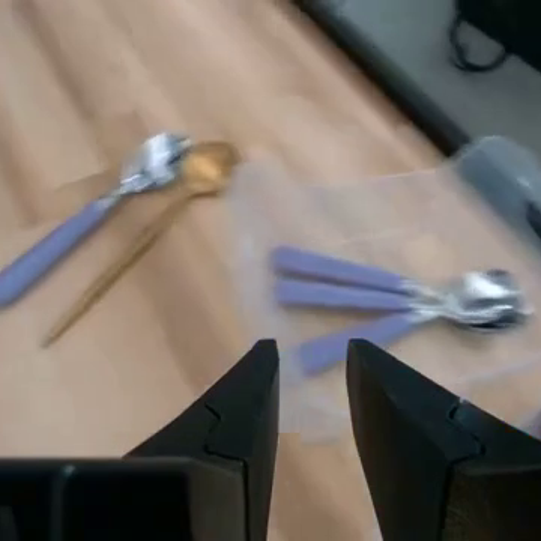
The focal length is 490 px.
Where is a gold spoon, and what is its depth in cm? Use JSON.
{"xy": [211, 158], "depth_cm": 33.2}
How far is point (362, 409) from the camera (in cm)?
9.3
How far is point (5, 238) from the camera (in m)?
0.289
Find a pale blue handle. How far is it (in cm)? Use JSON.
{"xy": [8, 286], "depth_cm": 26.7}
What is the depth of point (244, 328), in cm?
28.6
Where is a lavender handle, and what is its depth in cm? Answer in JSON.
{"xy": [292, 260], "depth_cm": 30.9}
